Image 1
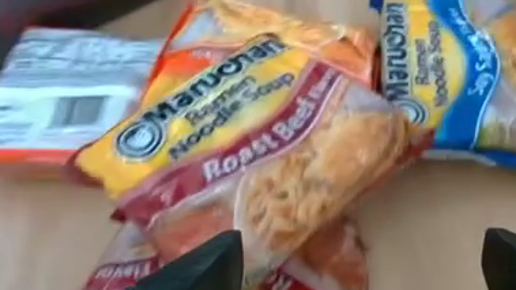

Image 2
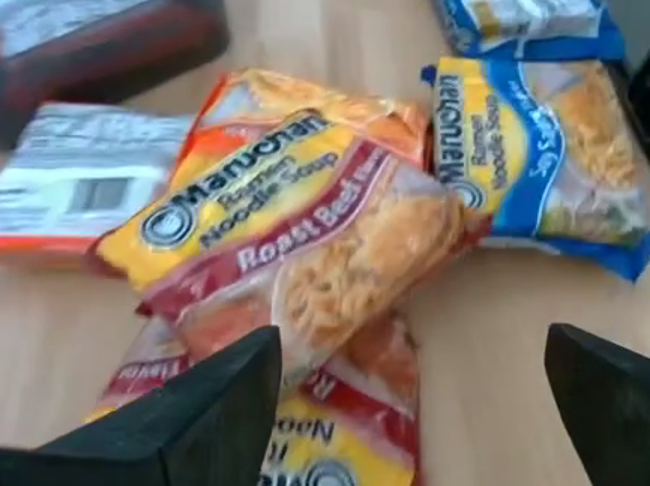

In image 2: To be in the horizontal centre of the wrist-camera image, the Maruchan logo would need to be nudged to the right.
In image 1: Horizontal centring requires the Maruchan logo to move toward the right.
